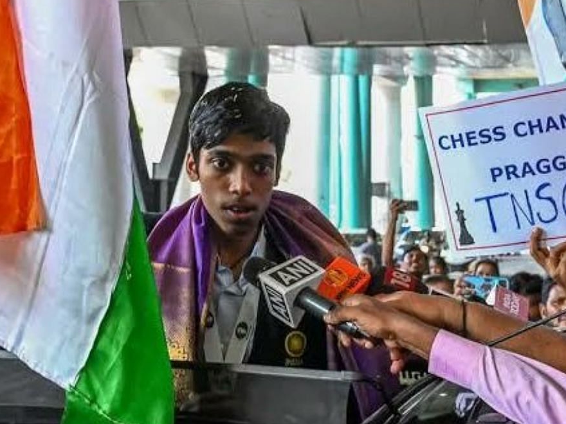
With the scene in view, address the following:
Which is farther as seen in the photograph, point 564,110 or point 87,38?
point 564,110

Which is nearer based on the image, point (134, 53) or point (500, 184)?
point (500, 184)

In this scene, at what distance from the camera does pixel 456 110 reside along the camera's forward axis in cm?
262

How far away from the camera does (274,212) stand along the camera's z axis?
2.43 meters

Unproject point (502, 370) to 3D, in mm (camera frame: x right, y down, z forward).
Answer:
(325, 235, 1506)

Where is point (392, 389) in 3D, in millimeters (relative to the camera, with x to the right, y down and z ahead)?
(235, 382, 2187)

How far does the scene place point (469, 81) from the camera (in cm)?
1488

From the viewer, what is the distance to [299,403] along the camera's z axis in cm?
183

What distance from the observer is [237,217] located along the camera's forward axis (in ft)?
7.46

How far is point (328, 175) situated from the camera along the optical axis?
56.9ft

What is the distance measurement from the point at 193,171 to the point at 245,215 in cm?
20

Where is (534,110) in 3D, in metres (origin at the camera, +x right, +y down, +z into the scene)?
(0.64, -0.26, 2.56)

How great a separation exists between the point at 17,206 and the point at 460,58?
8886 millimetres

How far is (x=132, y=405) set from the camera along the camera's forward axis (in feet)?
5.93

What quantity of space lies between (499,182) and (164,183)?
748cm

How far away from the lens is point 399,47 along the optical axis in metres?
9.49

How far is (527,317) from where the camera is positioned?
256 centimetres

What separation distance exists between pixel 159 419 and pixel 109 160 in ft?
1.66

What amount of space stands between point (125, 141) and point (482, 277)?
417cm

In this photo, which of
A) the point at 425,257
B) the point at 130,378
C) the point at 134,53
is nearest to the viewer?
the point at 130,378

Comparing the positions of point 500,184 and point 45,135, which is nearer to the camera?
point 45,135

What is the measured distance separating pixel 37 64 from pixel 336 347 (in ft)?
2.87

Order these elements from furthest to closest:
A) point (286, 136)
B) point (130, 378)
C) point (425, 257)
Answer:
point (425, 257)
point (286, 136)
point (130, 378)
